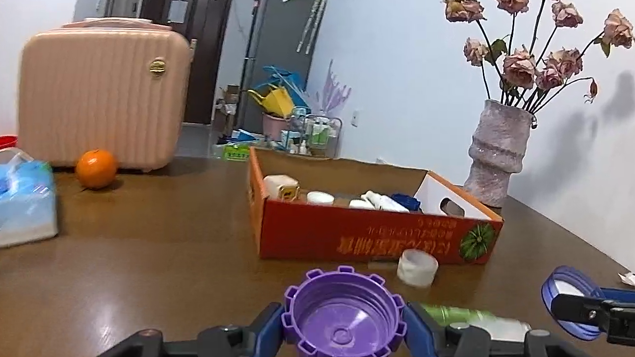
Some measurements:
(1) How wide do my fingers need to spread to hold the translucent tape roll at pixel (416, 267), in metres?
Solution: I'd estimate 0.044 metres.
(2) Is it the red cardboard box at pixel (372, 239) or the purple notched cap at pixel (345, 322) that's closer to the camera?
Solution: It looks like the purple notched cap is nearer.
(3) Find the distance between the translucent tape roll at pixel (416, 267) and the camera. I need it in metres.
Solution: It's about 0.392 metres away.
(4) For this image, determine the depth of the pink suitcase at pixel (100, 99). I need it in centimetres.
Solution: Roughly 44.7 centimetres from the viewpoint.
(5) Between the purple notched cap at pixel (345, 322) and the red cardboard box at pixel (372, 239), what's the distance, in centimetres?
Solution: Looks like 27.1 centimetres.
